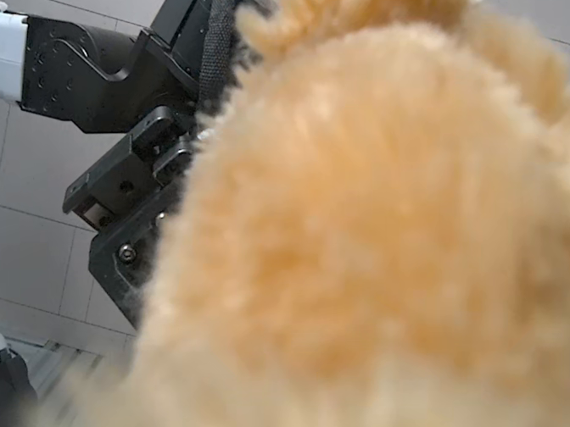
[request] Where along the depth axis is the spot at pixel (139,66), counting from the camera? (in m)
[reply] ~0.331 metres.
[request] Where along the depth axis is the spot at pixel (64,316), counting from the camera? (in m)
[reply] ~0.802 metres.
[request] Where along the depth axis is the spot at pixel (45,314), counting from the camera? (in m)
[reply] ~0.801 metres.
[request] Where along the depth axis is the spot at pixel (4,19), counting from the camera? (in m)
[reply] ~0.361 metres.
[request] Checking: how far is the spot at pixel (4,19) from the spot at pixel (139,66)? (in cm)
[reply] ~10.6 centimetres.
